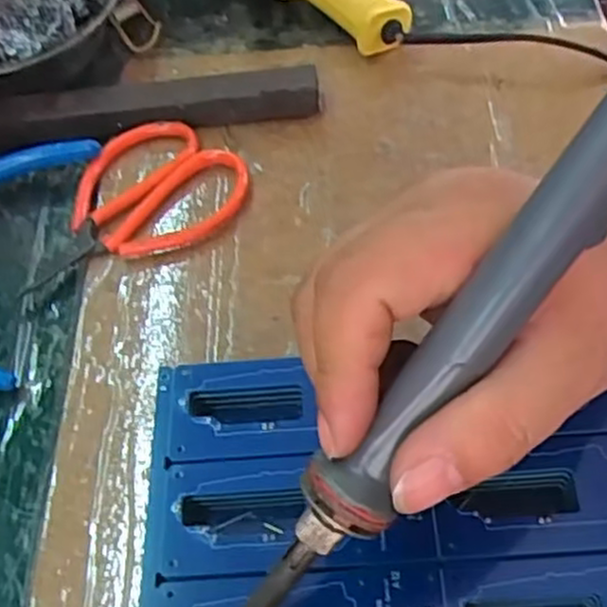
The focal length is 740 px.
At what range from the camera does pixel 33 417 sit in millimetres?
298

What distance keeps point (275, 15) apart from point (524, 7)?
0.450 ft

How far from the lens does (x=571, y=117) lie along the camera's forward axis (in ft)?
1.205

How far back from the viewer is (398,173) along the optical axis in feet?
1.140

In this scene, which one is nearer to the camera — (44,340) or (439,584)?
(439,584)

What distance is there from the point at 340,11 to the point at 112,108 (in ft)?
0.423

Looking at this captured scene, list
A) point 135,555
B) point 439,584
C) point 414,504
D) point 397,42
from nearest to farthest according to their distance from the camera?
point 414,504 → point 439,584 → point 135,555 → point 397,42

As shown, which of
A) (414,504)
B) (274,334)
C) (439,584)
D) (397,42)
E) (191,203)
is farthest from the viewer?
(397,42)

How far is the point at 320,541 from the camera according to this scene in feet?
0.647

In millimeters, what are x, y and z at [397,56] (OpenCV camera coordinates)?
(49, -127, 398)

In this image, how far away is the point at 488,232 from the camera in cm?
18.6

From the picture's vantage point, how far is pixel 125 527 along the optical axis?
0.862 feet

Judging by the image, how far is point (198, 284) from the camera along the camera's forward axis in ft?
1.068

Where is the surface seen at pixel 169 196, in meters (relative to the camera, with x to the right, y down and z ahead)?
(-0.062, -0.049, 0.354)

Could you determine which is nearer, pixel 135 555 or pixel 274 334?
pixel 135 555

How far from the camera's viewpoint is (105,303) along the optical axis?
32.3 cm

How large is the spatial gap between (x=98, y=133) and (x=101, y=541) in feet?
0.690

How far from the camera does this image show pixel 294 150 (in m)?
0.369

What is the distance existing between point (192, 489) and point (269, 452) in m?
0.029

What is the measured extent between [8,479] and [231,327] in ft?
0.344

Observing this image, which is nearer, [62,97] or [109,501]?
[109,501]

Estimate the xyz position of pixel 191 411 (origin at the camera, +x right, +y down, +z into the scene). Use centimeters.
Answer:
(-4.1, 4.0, 26.7)

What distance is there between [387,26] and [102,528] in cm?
28.0
